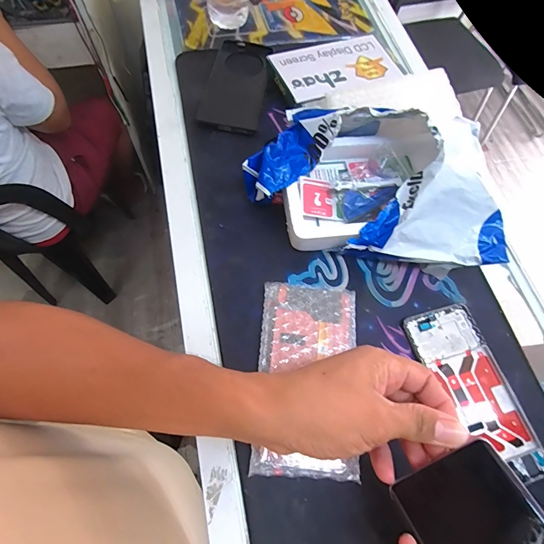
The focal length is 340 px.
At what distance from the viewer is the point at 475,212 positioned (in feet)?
1.129

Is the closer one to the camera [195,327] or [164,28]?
[195,327]

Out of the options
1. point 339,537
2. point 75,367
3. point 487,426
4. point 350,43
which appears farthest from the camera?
point 350,43

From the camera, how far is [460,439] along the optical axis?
225 millimetres

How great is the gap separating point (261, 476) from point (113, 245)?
128.7 centimetres

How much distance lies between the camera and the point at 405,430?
0.216 metres

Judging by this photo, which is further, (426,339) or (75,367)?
(426,339)

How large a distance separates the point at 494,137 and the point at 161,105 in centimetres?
214.1

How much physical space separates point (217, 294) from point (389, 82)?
0.362 metres

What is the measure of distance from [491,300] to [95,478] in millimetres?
400

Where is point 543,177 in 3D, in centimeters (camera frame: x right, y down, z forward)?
(151.9, -52.8, 190.2)

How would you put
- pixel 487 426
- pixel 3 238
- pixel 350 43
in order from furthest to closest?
pixel 3 238, pixel 350 43, pixel 487 426

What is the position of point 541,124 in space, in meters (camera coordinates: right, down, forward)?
(1.503, -0.824, 1.896)

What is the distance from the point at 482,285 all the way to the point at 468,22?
2004 millimetres

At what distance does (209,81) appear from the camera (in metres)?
0.464

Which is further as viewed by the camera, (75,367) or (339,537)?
(339,537)

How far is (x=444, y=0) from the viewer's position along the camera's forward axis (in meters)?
1.661

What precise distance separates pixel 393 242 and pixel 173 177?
10.08 inches

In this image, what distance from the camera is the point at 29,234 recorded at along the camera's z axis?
0.927m

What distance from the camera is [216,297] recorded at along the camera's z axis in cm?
34.4

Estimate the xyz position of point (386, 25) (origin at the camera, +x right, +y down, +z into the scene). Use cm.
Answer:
(18.8, -40.4, 55.6)

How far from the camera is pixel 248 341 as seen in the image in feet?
1.056

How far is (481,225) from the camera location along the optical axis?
348 mm
